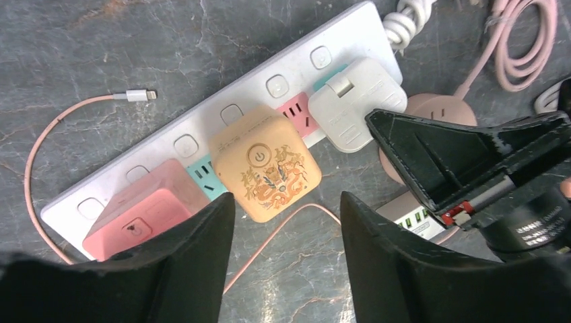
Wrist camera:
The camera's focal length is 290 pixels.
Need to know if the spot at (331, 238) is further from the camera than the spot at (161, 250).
Yep.
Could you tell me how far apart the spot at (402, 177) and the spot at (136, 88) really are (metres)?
0.218
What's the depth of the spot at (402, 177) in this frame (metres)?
0.222
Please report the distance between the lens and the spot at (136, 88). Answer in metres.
0.227
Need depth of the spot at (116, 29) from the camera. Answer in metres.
0.213
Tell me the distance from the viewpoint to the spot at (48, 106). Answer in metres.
0.214
